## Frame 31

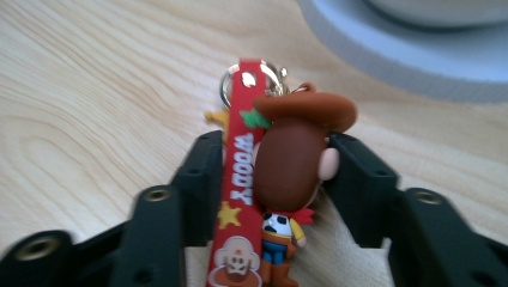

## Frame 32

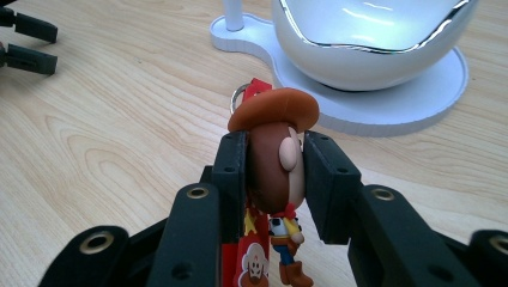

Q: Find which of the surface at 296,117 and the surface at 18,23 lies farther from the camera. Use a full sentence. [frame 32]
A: Depth comparison of the surface at 296,117 and the surface at 18,23: the farther is the surface at 18,23.
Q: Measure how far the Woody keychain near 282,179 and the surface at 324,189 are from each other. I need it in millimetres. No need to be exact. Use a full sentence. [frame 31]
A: The real-world distance between the Woody keychain near 282,179 and the surface at 324,189 is approximately 33 millimeters.
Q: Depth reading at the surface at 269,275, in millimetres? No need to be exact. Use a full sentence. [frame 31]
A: Along the camera's viewing axis, the surface at 269,275 is 78 millimeters out.
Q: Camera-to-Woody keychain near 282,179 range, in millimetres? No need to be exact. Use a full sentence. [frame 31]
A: The z-distance from the camera to the Woody keychain near 282,179 is 82 millimeters.
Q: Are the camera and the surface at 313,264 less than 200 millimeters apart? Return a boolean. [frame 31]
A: True
